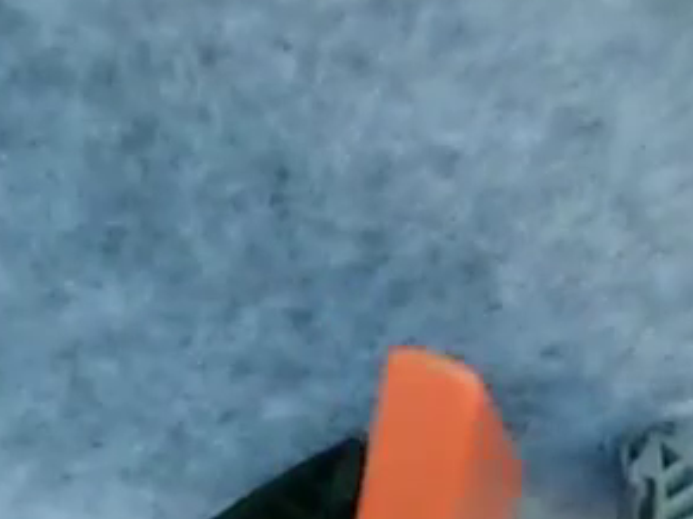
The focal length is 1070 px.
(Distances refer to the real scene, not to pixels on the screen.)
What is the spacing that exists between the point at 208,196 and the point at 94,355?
0.02 metres

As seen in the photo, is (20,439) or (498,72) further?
(20,439)

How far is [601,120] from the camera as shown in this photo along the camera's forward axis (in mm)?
99

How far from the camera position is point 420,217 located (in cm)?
10.5

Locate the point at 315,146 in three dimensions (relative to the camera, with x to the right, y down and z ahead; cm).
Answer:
(-0.3, -1.1, 10.2)

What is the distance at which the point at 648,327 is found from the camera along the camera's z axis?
4.29 inches

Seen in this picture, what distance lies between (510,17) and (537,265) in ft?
0.08

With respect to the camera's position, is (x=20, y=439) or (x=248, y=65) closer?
(x=248, y=65)

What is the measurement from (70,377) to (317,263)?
0.03 m

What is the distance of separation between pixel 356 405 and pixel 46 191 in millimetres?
38

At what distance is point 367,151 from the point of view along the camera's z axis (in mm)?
102

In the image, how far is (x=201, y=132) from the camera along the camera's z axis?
0.10m

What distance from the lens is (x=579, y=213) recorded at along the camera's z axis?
0.340 feet

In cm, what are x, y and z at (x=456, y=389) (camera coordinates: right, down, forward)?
(1.0, 1.2, 10.2)

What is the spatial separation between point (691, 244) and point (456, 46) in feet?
0.10

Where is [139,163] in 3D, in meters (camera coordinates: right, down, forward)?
(-0.019, -0.009, 0.103)

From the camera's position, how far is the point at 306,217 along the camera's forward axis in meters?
0.10

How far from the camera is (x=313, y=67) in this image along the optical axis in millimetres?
98

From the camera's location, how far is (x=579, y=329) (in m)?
0.11
